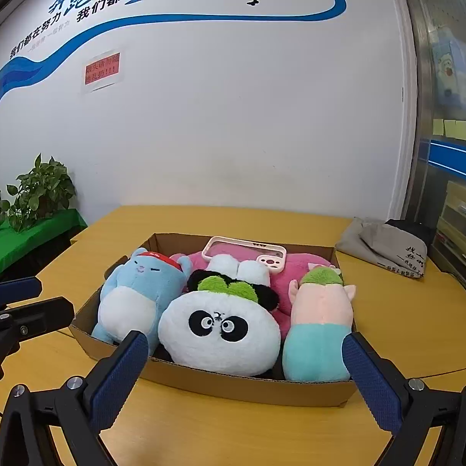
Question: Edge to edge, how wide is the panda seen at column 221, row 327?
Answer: About 15.1 cm.

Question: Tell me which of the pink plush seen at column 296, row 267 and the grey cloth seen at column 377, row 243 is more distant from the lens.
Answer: It would be the grey cloth.

